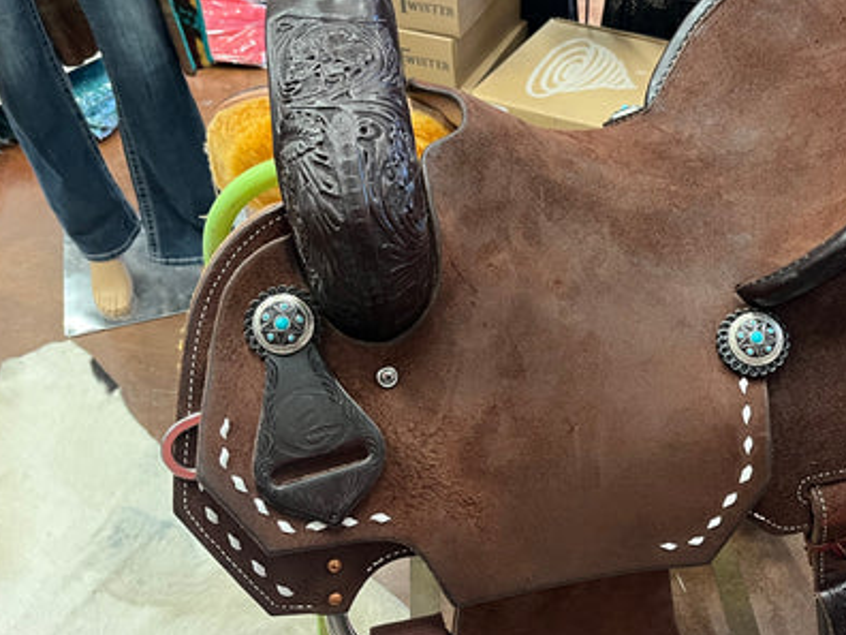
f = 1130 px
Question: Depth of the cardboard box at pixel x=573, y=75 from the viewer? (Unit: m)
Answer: 1.755 metres

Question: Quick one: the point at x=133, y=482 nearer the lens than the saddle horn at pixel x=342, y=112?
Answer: no

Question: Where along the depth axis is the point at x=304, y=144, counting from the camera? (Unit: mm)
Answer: 690 millimetres

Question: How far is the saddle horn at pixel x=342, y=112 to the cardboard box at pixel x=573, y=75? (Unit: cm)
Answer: 109.2 centimetres

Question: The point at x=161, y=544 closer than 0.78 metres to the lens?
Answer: no

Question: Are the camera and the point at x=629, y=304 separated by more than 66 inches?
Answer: no

